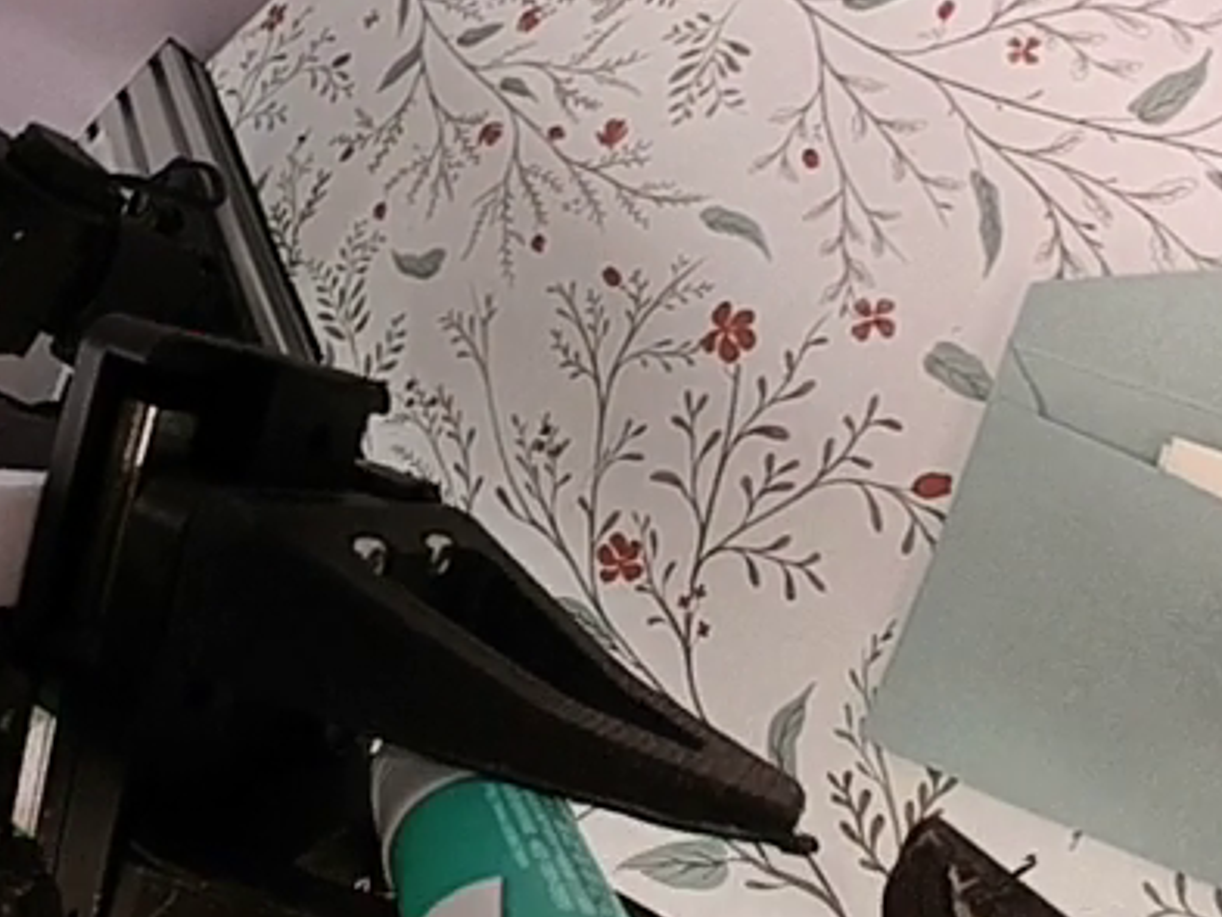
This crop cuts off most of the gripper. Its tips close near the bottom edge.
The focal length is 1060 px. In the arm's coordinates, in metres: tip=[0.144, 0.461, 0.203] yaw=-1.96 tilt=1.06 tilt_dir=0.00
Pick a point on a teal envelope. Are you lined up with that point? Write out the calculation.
Teal envelope: pixel (1133, 657)
Spot straight below the gripper: (486, 895)
Error right in the picture ≈ 0.066 m
Error up in the picture ≈ 0.037 m
Picture right, in the arm's axes = (cos(yaw), sin(yaw)) = (cos(-1.96), sin(-1.96)) = (-0.379, -0.925)
Picture up, in the arm's axes = (-sin(yaw), cos(yaw)) = (0.925, -0.379)
Move = error right × picture right + error up × picture up = 0.066 × (-0.379, -0.925) + 0.037 × (0.925, -0.379) = (0.009, -0.075) m
Goal = tip + move = (0.144, 0.461) + (0.009, -0.075) = (0.153, 0.386) m
Distance to move = √(0.009² + (-0.075)²) = 0.076 m
Lined up (within 0.02 m)? 0.076 ≥ 0.02, so no
